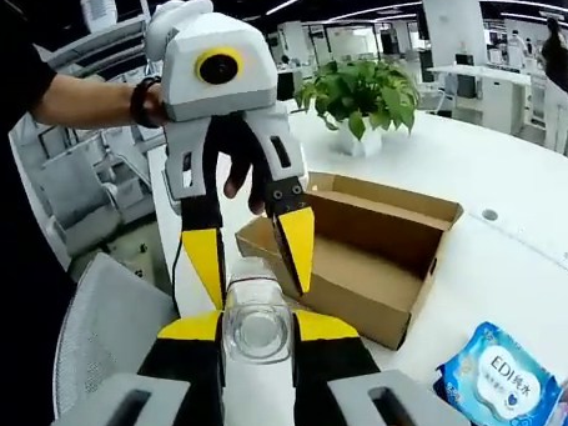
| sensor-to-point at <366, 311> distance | 286 millimetres |
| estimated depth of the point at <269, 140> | 167 millimetres |
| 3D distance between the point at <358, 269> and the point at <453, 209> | 226 millimetres |
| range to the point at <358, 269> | 417 millimetres |
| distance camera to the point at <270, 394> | 273 millimetres |
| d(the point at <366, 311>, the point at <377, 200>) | 310 millimetres |
